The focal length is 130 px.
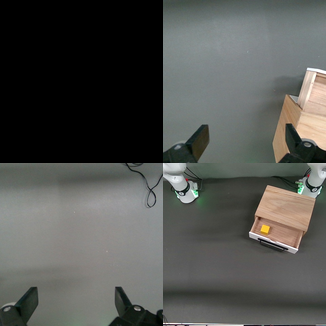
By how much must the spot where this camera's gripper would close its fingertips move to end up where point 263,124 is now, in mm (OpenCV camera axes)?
(88, 141, 456)

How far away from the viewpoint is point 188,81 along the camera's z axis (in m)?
0.616

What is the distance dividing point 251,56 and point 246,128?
341 millimetres

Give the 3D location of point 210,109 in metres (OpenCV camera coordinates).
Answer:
(-0.161, 0.133, 0.632)

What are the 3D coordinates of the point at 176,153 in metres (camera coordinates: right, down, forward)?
(-0.051, 0.054, 0.102)

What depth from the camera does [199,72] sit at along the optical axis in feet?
1.984

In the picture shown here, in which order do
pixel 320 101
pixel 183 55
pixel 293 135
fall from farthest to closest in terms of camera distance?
pixel 183 55, pixel 320 101, pixel 293 135

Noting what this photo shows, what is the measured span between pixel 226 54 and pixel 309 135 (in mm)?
441

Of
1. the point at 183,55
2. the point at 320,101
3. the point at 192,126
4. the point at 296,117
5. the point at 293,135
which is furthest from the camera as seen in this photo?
the point at 192,126

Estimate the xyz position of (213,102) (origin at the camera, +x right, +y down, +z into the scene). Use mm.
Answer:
(-143, 99, 624)

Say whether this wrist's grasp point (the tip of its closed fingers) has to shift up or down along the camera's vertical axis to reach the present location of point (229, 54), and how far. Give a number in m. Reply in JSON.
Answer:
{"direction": "up", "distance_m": 0.182}

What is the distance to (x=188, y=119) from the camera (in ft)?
2.139

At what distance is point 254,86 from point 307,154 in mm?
504

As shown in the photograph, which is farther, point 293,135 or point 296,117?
point 296,117

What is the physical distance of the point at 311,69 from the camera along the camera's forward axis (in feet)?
1.335

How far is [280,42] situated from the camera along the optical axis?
1.791 ft

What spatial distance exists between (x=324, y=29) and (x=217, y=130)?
0.661 meters

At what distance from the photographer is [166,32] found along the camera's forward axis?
0.586 metres

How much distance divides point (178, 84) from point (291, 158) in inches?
25.06

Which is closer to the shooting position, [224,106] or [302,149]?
[302,149]

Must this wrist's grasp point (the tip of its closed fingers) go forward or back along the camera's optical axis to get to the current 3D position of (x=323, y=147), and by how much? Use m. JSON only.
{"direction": "forward", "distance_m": 0.223}

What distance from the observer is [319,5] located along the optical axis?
1.657ft

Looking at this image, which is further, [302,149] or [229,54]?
[229,54]

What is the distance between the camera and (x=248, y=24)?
54.7 centimetres

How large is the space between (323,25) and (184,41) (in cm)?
58.9

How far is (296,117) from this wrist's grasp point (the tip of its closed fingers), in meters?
0.292

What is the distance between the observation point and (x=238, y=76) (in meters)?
0.591
